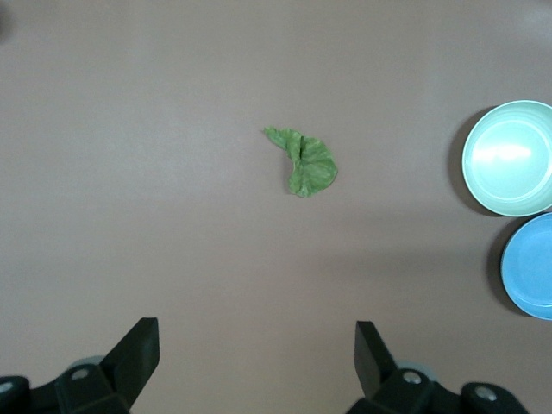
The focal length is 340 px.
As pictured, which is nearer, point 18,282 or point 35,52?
point 35,52

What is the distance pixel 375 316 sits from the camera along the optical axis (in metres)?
0.619

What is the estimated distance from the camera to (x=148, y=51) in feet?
1.918

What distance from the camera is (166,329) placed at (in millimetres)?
629

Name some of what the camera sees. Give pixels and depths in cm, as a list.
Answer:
- lettuce (304, 161): 59.1 cm
- mint plate (509, 158): 57.8 cm

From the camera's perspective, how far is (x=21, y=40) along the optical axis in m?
0.586

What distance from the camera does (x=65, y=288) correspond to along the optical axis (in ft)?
2.051

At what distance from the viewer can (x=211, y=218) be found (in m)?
0.609

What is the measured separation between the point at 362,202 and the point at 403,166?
0.316 ft

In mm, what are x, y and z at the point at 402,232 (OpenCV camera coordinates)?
(224, 39, 605)

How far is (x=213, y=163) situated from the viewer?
60.0cm

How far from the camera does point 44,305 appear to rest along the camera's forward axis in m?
0.629

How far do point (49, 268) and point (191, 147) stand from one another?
355mm

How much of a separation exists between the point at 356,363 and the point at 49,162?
0.662 metres

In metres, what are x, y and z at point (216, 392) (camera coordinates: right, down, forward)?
(-0.120, 0.349, 0.637)

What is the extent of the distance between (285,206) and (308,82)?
0.729 feet
